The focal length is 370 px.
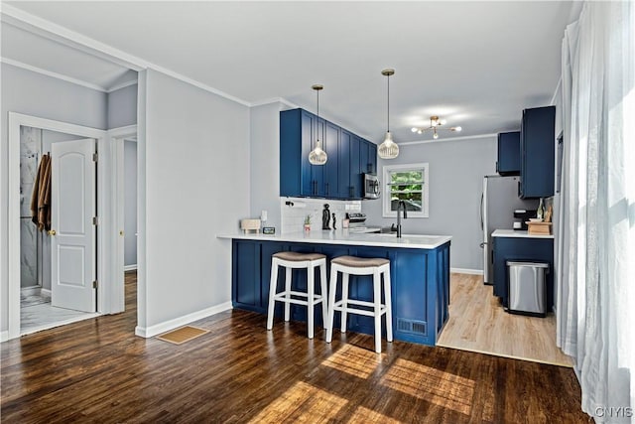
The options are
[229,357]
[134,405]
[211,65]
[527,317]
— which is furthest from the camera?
[527,317]

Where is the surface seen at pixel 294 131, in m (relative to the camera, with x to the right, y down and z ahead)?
(-0.29, -1.00, 4.63)

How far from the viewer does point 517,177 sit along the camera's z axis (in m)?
5.64

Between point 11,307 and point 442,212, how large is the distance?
6.40 metres

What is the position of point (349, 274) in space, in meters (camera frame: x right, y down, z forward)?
(0.32, 0.61, 3.65)

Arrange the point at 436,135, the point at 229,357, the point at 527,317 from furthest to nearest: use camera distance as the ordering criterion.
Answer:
the point at 436,135
the point at 527,317
the point at 229,357

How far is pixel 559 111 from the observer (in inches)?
162

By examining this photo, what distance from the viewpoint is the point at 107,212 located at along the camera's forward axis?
14.2ft

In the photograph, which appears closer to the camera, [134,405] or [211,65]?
[134,405]

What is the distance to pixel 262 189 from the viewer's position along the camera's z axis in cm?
478

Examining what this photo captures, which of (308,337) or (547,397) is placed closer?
(547,397)

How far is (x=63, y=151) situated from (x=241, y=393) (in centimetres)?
380

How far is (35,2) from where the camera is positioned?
249 cm

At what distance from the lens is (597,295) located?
199cm

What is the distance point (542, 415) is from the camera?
2.18m

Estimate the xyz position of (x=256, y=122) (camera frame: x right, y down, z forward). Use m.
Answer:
(-0.79, -1.15, 4.82)

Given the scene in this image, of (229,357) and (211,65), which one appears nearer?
(229,357)

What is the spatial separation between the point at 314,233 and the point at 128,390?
9.45 ft

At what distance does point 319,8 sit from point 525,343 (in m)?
3.27

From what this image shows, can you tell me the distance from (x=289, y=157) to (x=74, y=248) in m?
2.77

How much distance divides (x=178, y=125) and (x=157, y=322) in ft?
6.48

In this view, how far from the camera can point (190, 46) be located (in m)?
3.16

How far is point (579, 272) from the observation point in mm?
2277
